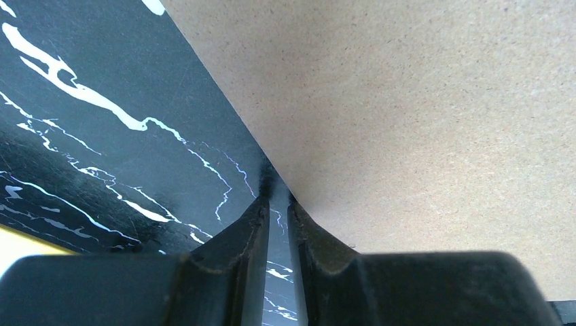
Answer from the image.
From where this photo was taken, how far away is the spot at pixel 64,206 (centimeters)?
17.3 cm

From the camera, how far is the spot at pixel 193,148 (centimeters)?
12.5 cm

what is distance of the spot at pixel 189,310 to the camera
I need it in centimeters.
3.7 cm

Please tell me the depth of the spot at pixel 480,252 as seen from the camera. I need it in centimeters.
3.3 cm

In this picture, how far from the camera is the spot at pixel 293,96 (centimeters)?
9.9 cm

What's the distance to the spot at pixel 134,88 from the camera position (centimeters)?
10.4 cm

